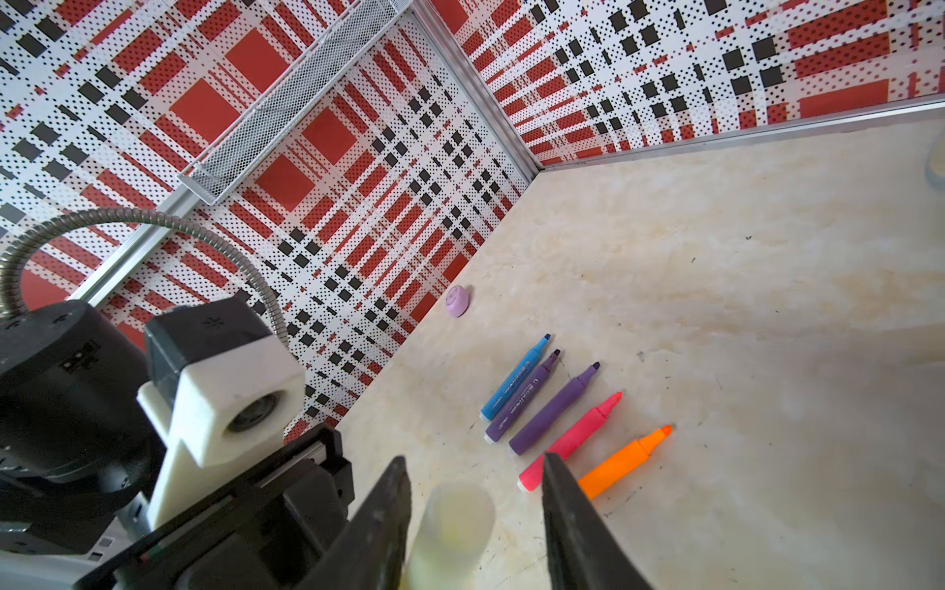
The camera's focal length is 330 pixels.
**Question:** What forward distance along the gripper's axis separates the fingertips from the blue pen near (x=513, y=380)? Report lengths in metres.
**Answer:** Approx. 0.243m

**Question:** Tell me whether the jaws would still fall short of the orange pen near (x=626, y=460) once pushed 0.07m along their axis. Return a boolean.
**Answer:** True

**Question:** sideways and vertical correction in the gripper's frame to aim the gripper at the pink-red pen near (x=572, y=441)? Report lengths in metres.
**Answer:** 0.086m right; 0.162m down

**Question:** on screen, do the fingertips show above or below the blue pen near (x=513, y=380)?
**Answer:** Below

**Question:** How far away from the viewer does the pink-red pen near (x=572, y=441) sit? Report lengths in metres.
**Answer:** Approx. 0.301m

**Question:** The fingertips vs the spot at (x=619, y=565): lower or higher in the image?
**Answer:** Higher

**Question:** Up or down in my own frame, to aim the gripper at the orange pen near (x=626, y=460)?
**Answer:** Down

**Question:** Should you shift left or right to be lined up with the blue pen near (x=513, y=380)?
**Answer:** Right

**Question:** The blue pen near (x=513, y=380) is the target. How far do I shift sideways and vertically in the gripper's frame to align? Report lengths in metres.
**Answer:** 0.042m right; 0.175m down

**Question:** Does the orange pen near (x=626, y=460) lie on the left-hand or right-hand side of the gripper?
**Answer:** Right

